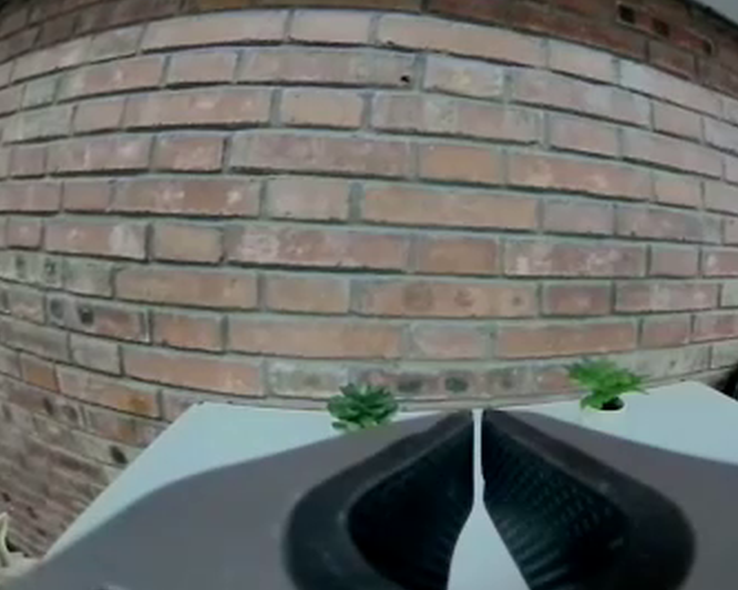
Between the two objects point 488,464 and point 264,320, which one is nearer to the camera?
point 488,464

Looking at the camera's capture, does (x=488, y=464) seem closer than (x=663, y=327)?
Yes

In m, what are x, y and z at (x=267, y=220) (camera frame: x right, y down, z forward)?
(-0.129, -0.089, 0.421)

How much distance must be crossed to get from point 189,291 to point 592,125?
1.941 feet

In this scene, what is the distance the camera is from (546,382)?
42.3cm

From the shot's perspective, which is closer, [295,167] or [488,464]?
[488,464]

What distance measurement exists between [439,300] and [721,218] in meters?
0.503

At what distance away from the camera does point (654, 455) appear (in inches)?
2.40

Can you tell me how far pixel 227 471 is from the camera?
8.0cm

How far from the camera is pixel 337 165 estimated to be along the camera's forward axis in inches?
15.71

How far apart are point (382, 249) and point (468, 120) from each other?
19.7 cm

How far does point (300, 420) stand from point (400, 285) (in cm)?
21.4

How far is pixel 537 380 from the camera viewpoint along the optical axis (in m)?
0.424

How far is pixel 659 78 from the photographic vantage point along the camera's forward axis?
0.315 meters

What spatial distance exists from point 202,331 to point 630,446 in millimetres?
484

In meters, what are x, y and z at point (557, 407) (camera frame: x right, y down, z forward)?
(0.253, 0.167, 0.412)

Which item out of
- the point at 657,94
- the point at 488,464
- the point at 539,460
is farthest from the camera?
the point at 657,94

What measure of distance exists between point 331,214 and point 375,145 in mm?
100

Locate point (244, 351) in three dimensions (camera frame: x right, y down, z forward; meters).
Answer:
(-0.164, 0.075, 0.456)

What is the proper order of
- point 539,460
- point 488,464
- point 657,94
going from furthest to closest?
point 657,94, point 488,464, point 539,460

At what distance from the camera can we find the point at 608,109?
341 mm

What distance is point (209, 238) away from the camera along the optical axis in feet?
1.424

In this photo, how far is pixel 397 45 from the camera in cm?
36.2
